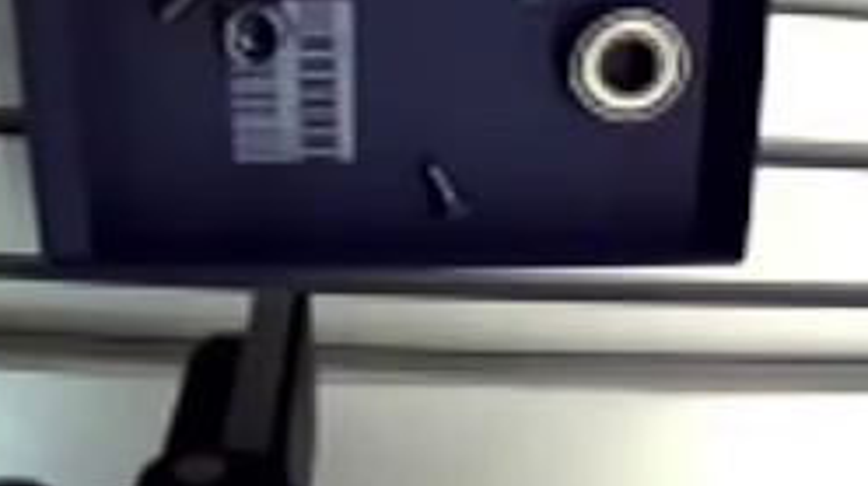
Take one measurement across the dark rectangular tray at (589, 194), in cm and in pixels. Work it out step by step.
Real size ≈ 20.8 cm
Edges: (22, 48), (761, 48)
Size in the image = 761 - 22 = 739 px
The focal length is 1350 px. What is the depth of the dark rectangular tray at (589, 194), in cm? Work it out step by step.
Distance from the camera = focal length × real size / size in the image = 1350 × 20.8 / 739 = 38.0 cm
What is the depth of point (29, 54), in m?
0.363
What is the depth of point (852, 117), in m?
0.408
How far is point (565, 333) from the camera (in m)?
0.436
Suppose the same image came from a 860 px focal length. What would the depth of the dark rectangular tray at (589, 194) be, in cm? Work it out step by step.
Distance from the camera = focal length × real size / size in the image = 860 × 20.8 / 739 = 24.2 cm
